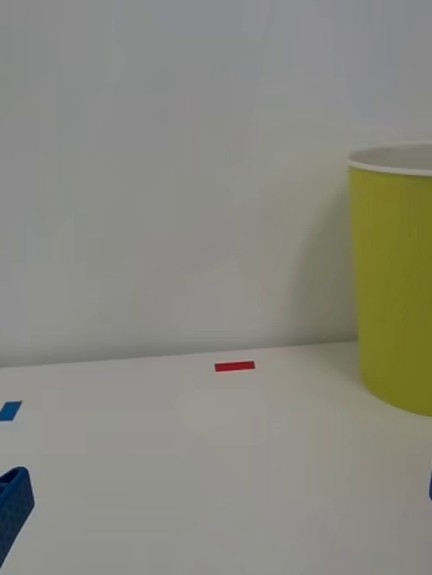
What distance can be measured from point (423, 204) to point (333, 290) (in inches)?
9.14

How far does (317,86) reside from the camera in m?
0.56

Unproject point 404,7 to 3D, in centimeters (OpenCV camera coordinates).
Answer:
(18.5, -27.5, 53.5)

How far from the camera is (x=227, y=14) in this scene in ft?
1.76

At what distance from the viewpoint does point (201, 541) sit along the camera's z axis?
37.2 centimetres

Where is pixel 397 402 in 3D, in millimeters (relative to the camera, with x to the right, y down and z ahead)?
(179, 113, 512)

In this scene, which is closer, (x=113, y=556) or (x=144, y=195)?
(x=113, y=556)

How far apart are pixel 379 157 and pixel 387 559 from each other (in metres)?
0.39

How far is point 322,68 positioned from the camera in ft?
1.82

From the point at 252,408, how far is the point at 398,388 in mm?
145

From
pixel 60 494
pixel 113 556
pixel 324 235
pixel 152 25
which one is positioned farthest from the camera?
pixel 324 235

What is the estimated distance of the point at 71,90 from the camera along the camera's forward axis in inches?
22.05

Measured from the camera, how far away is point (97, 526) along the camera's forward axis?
1.290 ft

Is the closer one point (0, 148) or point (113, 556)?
point (113, 556)

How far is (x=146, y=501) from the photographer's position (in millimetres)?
418

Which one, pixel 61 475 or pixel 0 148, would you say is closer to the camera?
pixel 61 475

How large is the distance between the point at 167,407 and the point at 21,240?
0.26 metres

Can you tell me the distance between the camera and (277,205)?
0.60 meters

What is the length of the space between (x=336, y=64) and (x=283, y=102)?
0.210 ft

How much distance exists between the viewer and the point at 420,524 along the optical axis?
14.62 inches

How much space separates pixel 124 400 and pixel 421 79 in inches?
18.06

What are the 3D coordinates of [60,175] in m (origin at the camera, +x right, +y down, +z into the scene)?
(-0.167, -0.120, 0.590)

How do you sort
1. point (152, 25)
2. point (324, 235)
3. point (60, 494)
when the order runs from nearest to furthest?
point (60, 494), point (152, 25), point (324, 235)
